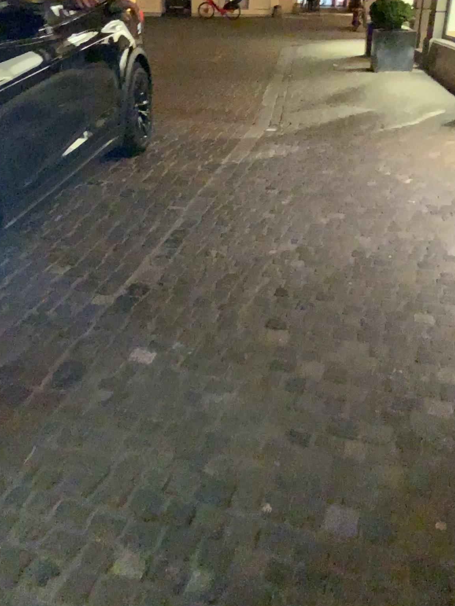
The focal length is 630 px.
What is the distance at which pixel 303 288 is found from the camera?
3.06 m

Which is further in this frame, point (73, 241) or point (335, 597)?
point (73, 241)

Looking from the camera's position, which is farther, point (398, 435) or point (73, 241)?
point (73, 241)

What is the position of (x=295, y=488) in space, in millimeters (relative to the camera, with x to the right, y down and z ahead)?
(198, 547, 1858)

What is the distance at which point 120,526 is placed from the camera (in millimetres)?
1714

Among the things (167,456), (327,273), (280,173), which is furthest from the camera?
(280,173)

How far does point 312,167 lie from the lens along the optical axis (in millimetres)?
4981

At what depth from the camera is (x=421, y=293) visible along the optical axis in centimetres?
302

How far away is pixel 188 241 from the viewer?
3556 mm

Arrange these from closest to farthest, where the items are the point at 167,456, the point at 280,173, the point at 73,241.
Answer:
the point at 167,456, the point at 73,241, the point at 280,173

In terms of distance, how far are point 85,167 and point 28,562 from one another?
338 cm

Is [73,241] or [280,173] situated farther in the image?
[280,173]

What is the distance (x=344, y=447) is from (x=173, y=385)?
2.18ft

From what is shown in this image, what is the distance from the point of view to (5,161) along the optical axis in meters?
2.98

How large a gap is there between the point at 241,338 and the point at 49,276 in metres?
1.07

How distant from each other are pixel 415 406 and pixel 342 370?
12.5 inches

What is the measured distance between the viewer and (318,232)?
12.3 feet

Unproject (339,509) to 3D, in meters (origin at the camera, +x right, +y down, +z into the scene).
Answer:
(0.32, 0.58, 1.79)

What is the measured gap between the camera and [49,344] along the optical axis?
2.54m

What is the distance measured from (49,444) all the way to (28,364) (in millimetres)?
495

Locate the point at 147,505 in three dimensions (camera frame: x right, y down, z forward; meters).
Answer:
(-0.23, 0.58, 1.78)

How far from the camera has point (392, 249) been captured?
3.51m

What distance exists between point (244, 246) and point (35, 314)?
127 centimetres
